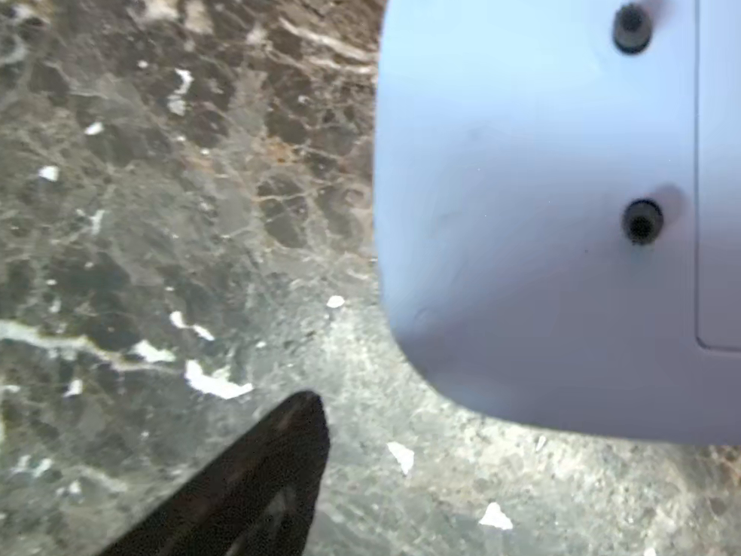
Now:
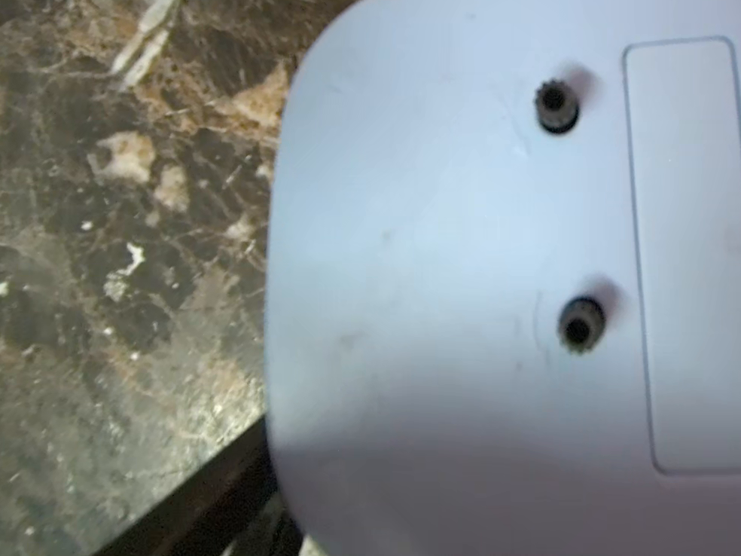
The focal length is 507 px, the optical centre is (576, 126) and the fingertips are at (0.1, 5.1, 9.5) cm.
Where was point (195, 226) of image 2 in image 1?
[222, 42]
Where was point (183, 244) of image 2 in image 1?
[217, 58]
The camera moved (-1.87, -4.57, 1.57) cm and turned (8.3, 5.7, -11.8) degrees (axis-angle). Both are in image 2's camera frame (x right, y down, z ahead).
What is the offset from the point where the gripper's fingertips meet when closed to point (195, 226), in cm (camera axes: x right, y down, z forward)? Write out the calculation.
In image 1: (222, 42)
Lens distortion: small
Corrected for the turn = (222, 42) rotated by (-8.3, -5.7, 11.8) degrees = (171, 33)
Shift in y = 33 - 226 = -193 px
Pixels from centre = 33 - 126 = -93 px
Depth = (focal length · move down - pixels from centre · move ahead) / shift = (507 · (-4.57) - (-93) · 1.57) / (-193) = (-2316.99 - (-146.01)) / (-193) = -2170.98 / (-193) = 11.2 cm
Right of the camera = (x - centre x) · depth / focal length = (195 - 576) · 11.2 / 507 = -8.4 cm
Down from the camera = (y - centre y) · depth / focal length = (226 - 126) · 11.2 / 507 = 2.2 cm
Offset = (right, down, depth) - fingertips = (-8.4, 2.2, 11.2) - (0.1, 5.1, 9.5) = (-8.5, -2.9, 1.7) cm
Between the fingers? no
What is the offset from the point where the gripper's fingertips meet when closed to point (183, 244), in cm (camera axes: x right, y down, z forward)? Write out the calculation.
In image 1: (217, 58)
Lens distortion: small
Corrected for the turn = (217, 58) rotated by (-8.3, -5.7, 11.8) degrees = (160, 48)
Shift in y = 48 - 244 = -196 px
Pixels from centre = 48 - 126 = -78 px
Depth = (focal length · move down - pixels from centre · move ahead) / shift = (507 · (-4.57) - (-78) · 1.57) / (-196) = (-2316.99 - (-122.46)) / (-196) = -2194.53 / (-196) = 11.2 cm
Right of the camera ≈ -8.7 cm
Down from the camera ≈ 2.4 cm
Offset = (right, down, depth) - fingertips = (-8.7, 2.4, 11.2) - (0.1, 5.1, 9.5) = (-8.8, -2.7, 1.7) cm
Between the fingers? no
